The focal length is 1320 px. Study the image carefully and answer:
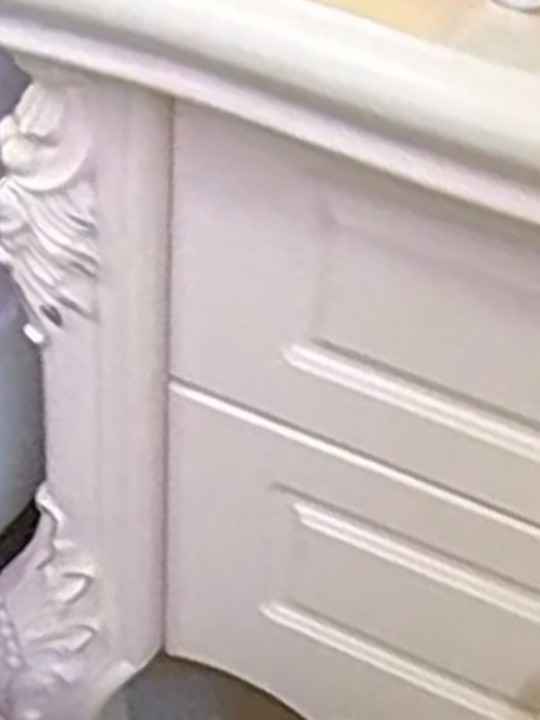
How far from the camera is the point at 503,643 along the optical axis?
0.575m

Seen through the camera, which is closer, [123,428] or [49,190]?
[49,190]

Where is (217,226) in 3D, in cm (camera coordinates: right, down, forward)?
(-2.0, -5.2, 51.7)

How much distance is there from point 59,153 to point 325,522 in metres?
0.197

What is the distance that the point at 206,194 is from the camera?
509 mm

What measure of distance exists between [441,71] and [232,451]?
0.248 metres

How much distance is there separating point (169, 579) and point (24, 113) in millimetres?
247

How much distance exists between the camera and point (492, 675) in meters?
0.580

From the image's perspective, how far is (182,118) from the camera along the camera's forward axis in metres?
0.487

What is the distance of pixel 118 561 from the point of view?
2.128 feet

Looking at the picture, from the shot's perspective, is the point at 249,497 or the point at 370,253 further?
the point at 249,497

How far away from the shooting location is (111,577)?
654 millimetres

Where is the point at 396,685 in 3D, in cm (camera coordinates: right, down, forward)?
(6.1, 15.8, 63.1)

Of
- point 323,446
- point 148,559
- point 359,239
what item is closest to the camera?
point 359,239

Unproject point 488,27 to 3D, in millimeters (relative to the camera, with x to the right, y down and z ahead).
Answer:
(66, -100, 404)

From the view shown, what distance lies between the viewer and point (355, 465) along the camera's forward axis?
0.562 m

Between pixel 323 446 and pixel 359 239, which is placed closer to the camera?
pixel 359 239

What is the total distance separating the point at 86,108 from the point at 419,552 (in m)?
0.238

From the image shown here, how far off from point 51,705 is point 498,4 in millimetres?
452

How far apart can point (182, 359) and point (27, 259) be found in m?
0.077

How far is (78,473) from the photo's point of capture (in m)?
0.624

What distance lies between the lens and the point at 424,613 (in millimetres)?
589

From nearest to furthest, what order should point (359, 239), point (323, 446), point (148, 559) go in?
1. point (359, 239)
2. point (323, 446)
3. point (148, 559)
